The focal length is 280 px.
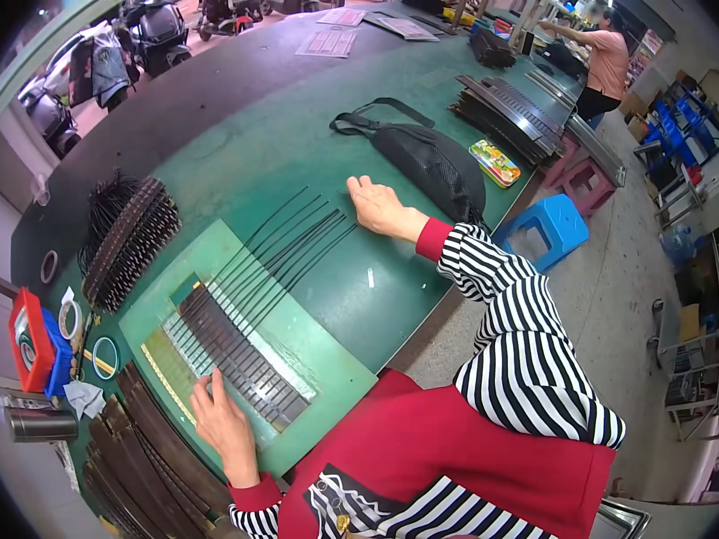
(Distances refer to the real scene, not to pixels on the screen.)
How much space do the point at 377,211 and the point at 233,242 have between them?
0.256 m

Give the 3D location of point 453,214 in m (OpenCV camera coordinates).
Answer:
(0.176, -0.105, 0.496)

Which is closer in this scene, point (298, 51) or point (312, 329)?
point (312, 329)

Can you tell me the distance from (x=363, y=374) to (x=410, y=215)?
252mm

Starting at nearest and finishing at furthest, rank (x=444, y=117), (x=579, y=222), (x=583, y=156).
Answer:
1. (x=444, y=117)
2. (x=579, y=222)
3. (x=583, y=156)

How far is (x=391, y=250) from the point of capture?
0.481 meters

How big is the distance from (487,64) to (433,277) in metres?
0.958

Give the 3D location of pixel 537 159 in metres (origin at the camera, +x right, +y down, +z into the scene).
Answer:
(0.440, -0.279, 0.547)

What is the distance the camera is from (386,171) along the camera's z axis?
0.534m

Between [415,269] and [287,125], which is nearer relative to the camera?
[415,269]

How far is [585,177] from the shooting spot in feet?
5.006

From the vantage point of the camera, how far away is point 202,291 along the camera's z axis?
0.412 meters

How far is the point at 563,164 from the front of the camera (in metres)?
1.360

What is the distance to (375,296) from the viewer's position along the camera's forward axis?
1.465 feet

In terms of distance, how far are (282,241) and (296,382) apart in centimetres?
23.4

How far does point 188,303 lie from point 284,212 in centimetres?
23.8

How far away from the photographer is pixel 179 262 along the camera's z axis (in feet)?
1.391

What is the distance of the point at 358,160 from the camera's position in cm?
54.0

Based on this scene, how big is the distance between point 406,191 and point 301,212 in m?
0.203

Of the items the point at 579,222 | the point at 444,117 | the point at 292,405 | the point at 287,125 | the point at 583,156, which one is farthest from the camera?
the point at 583,156

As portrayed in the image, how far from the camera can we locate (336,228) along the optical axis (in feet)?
1.578

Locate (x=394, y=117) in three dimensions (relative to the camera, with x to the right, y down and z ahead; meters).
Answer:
(0.083, -0.372, 0.602)

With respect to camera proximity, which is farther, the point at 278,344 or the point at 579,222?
the point at 579,222
